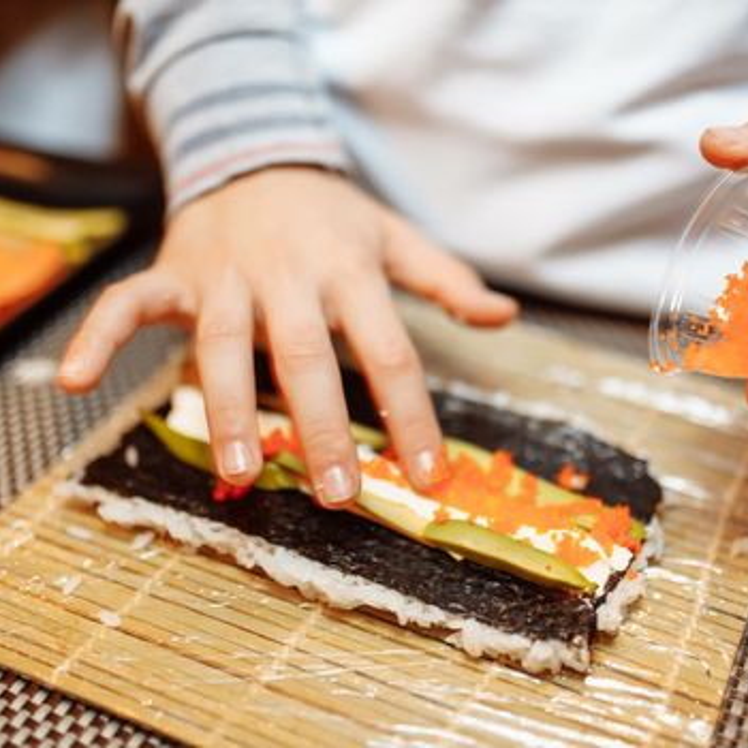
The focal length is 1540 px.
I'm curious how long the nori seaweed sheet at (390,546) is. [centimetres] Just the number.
17.4
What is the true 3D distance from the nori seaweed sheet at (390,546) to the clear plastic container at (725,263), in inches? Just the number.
5.2
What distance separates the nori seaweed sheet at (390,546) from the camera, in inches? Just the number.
18.4
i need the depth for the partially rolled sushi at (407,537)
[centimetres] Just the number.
47.1
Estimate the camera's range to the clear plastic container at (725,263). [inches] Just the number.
17.9
